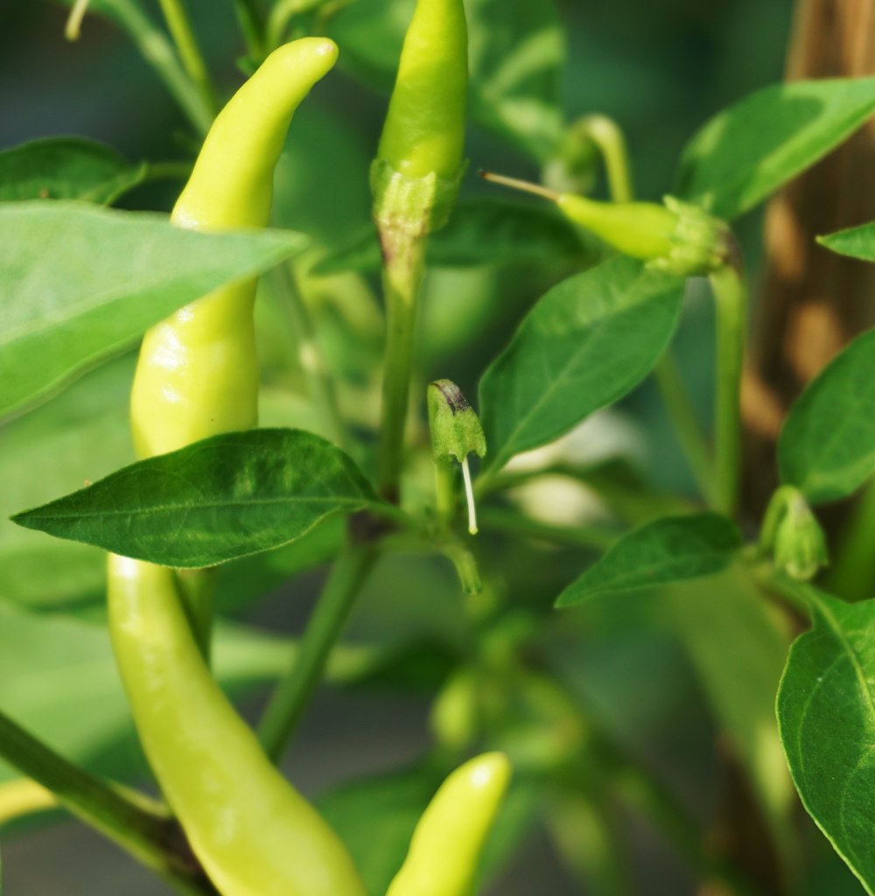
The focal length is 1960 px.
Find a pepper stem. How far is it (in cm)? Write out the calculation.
Pixel: (397, 353)
Edge pixels: (388, 499), (407, 239)
Size in pixels = √((407 − 388)² + (499 − 239)²) = 261 px
Actual size ≈ 3.0 cm
Distance from the camera = focal length × actual size / size in pixels = 1960 × 3.0 / 261 = 22.5 cm
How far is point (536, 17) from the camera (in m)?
0.28
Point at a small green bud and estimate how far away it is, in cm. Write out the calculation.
Pixel: (453, 443)
Edge pixels: (446, 380), (471, 534)
Size in pixels = √((471 − 446)² + (534 − 380)²) = 156 px
Actual size ≈ 1.7 cm
Distance from the camera = focal length × actual size / size in pixels = 1960 × 1.7 / 156 = 21.4 cm
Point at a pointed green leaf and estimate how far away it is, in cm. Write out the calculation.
Pixel: (212, 499)
Edge pixels: (15, 521), (362, 475)
Size in pixels = √((362 − 15)² + (521 − 475)²) = 350 px
Actual size ≈ 3.7 cm
Distance from the camera = focal length × actual size / size in pixels = 1960 × 3.7 / 350 = 20.7 cm
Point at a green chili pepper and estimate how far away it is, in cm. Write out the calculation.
Pixel: (220, 321)
Edge pixels: (170, 450), (281, 48)
Size in pixels = √((281 − 170)² + (450 − 48)²) = 417 px
Actual size ≈ 4.6 cm
Distance from the camera = focal length × actual size / size in pixels = 1960 × 4.6 / 417 = 21.6 cm
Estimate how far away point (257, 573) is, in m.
0.27
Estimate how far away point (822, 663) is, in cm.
21.6
